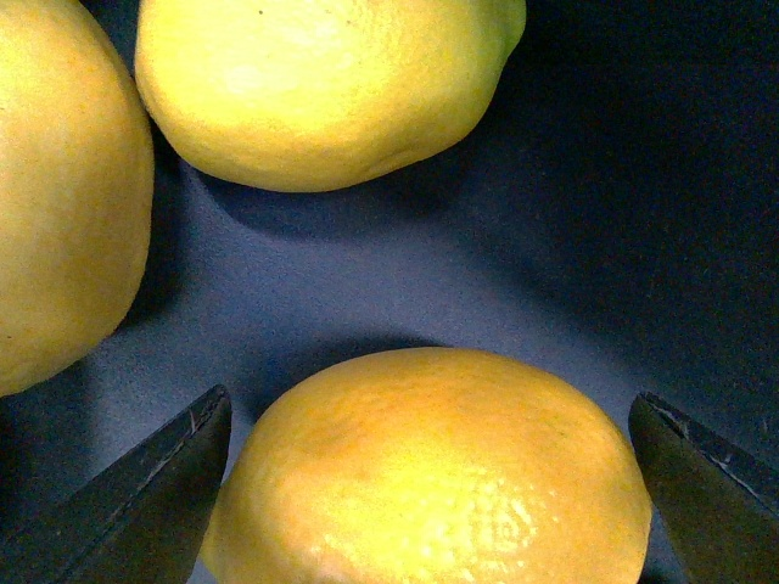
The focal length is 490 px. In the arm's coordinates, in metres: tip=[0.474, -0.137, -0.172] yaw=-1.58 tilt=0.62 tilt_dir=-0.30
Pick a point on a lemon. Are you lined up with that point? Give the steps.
Lemon: pixel (438, 462)
Going straight down, the gripper lands at: (427, 406)
Error right in the image ≈ -0.006 m, after correcting for the viewing angle (in raw pixels, the point is right of the landing spot)
Error up in the image ≈ -0.005 m
Image right, in the arm's axes = (cos(yaw), sin(yaw)) = (cos(-1.58), sin(-1.58)) = (-0.009, -1.000)
Image up, in the arm's axes = (-sin(yaw), cos(yaw)) = (1.000, -0.009)
Move = error right × image right + error up × image up = -0.006 × (-0.009, -1.000) + (-0.005) × (1.000, -0.009) = (-0.005, 0.006) m
Target = tip + move = (0.474, -0.137) + (-0.005, 0.006) = (0.469, -0.131) m
Distance to move = √((-0.005)² + 0.006²) = 0.008 m
Lined up (within 0.02 m)? 0.008 < 0.02, so yes
